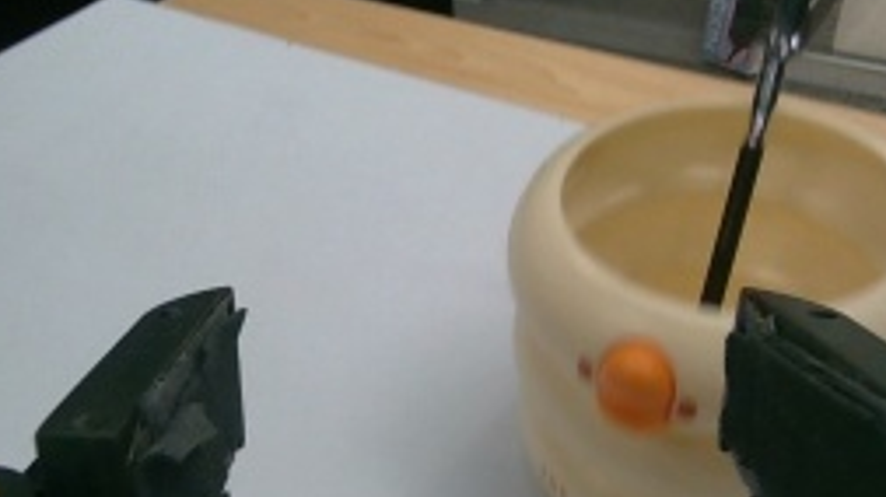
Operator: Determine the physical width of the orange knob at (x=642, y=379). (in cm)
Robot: 1.6 cm.
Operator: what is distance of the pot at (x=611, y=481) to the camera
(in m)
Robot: 0.196 m.
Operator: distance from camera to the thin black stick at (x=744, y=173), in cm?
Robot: 20.3 cm.
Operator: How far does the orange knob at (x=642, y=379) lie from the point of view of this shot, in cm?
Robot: 15.7 cm.
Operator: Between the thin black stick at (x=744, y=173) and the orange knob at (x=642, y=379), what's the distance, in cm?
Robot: 8.0 cm.
